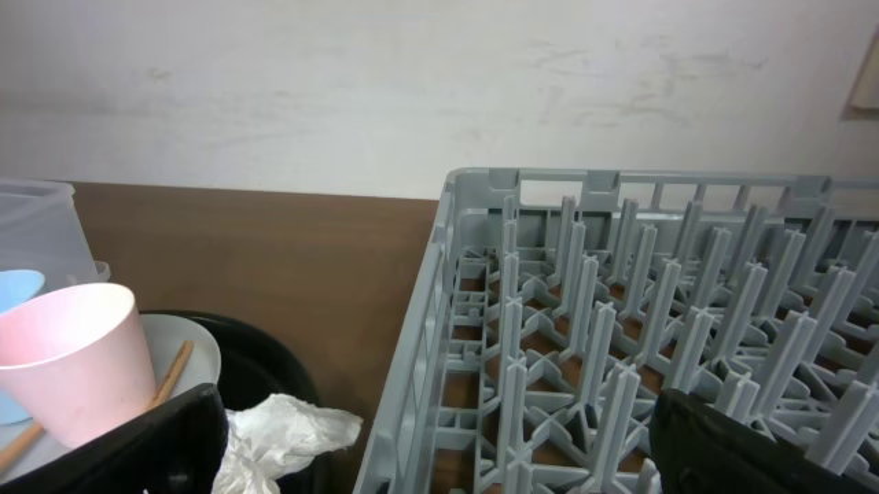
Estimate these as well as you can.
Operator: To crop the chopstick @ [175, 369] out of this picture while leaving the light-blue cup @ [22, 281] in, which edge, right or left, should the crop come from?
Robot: right
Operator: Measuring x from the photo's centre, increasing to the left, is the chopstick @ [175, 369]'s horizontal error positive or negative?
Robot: positive
